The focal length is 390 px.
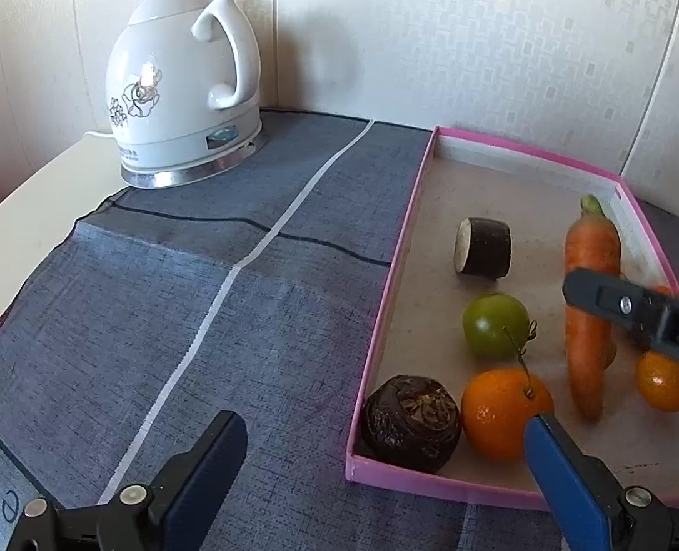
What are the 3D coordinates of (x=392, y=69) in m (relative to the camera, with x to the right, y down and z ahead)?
(0.048, -0.212, 0.348)

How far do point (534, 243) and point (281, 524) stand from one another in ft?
0.783

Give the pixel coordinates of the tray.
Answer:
(388,308)

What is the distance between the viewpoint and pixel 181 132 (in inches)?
11.28

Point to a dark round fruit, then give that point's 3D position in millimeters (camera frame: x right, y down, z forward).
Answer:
(412, 423), at (26, 53, 129)

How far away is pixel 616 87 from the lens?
0.261 meters

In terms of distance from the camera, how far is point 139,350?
18.9 centimetres

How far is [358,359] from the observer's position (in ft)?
0.604

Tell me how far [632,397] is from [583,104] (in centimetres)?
28.0

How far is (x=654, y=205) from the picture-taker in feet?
1.015

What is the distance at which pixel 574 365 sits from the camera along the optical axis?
0.506 feet

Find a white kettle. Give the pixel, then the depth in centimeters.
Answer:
(182, 85), 26.3 centimeters

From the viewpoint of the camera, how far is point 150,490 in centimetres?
6.8

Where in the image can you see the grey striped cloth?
(168, 308)

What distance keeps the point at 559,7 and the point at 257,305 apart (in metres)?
0.352

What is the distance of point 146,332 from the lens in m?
0.198

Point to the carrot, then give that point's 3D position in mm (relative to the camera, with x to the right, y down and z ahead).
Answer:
(587, 354), at (115, 35, 149)

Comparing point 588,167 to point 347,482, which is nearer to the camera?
point 347,482

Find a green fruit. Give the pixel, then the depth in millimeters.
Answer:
(494, 325), 165 millimeters

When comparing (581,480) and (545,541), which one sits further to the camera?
(545,541)

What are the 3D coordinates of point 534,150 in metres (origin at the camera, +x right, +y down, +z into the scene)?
(0.176, -0.119, 0.308)

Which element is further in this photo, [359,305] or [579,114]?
[579,114]

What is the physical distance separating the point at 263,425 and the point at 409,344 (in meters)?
0.082
